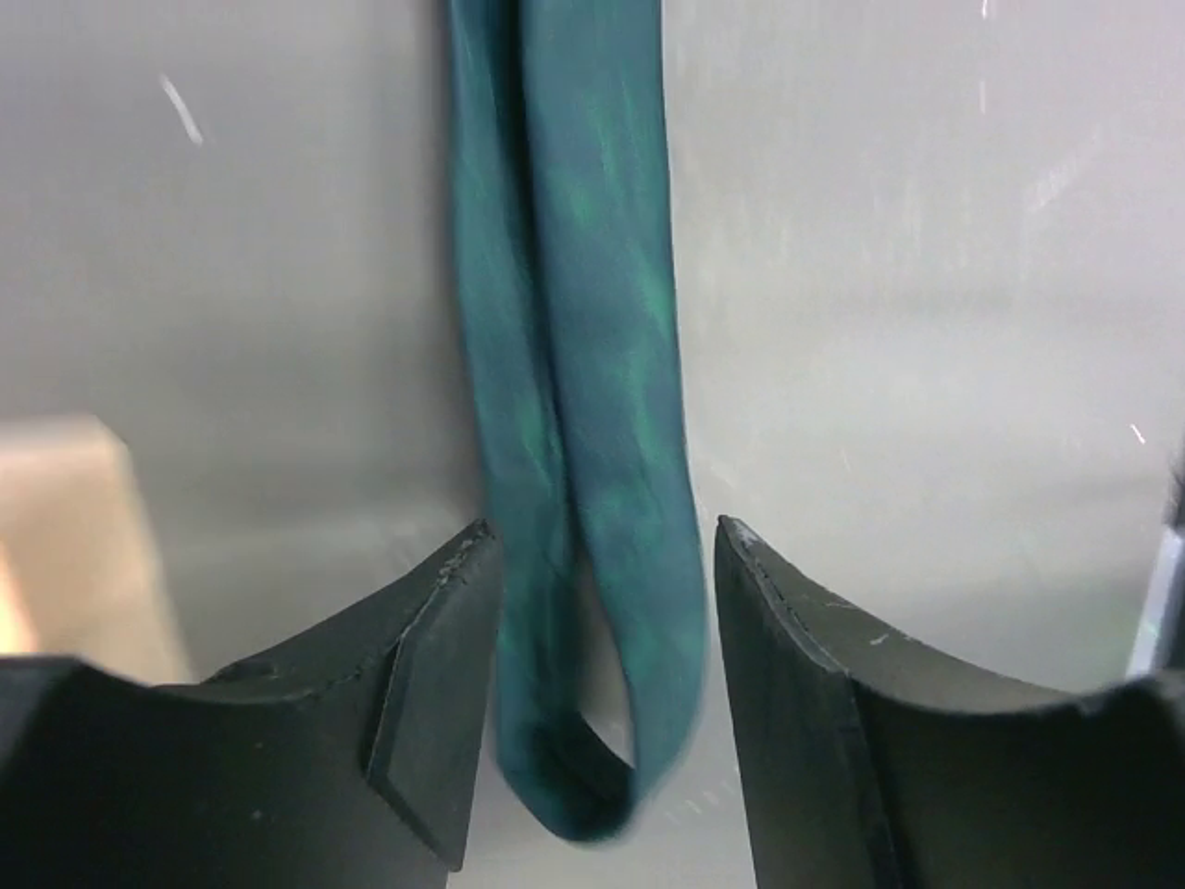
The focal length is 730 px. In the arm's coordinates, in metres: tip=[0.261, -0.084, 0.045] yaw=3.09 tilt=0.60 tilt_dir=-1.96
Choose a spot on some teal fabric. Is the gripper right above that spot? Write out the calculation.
Teal fabric: pixel (561, 193)
Going straight down, the gripper lands at: (584, 495)
Error right in the picture ≈ -0.004 m
Error up in the picture ≈ 0.068 m
Picture right, in the arm's axes = (cos(yaw), sin(yaw)) = (cos(3.09), sin(3.09)) = (-0.999, 0.052)
Picture up, in the arm's axes = (-sin(yaw), cos(yaw)) = (-0.052, -0.999)
Move = error right × picture right + error up × picture up = -0.004 × (-0.999, 0.052) + 0.068 × (-0.052, -0.999) = (0.000, -0.068) m
Goal = tip + move = (0.261, -0.084) + (0.000, -0.068) = (0.261, -0.152) m
Distance to move = √(0.000² + (-0.068)²) = 0.068 m
Lined up (within 0.02 m)? 0.068 ≥ 0.02, so no
